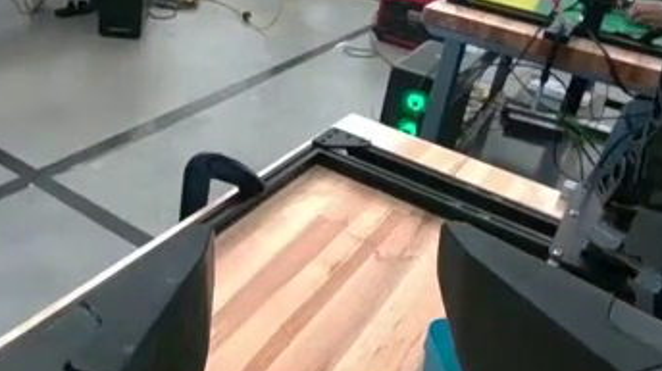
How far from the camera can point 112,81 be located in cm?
300.8

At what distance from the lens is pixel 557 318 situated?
0.075 metres

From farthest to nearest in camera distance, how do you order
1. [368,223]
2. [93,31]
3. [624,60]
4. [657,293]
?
[93,31] → [624,60] → [368,223] → [657,293]

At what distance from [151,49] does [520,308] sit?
3601 millimetres

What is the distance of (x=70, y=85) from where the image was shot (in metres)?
2.886

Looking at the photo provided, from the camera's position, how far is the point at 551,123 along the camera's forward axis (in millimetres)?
2718

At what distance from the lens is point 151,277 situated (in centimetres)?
8.1

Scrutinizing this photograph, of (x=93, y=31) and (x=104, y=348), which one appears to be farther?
(x=93, y=31)

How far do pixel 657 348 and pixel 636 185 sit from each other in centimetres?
63.9

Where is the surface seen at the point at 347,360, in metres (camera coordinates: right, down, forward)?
(0.012, 0.149, 0.548)

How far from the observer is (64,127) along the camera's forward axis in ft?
8.319

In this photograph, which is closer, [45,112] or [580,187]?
[580,187]

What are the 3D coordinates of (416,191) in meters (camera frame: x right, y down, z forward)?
(0.104, 0.006, 0.791)

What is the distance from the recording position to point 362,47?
4009mm

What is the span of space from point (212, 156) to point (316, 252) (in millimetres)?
164

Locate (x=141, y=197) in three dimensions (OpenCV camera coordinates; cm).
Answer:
(-68.8, 4.1, 221.0)

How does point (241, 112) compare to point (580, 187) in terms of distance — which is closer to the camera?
point (580, 187)

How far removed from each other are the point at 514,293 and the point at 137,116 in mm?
2816

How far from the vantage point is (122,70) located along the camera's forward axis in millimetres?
3139

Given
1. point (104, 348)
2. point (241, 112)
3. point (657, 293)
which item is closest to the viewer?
point (104, 348)

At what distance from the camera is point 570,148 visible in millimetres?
2718

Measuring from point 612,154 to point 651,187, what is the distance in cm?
6.8

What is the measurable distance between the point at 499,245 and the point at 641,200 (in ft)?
2.049
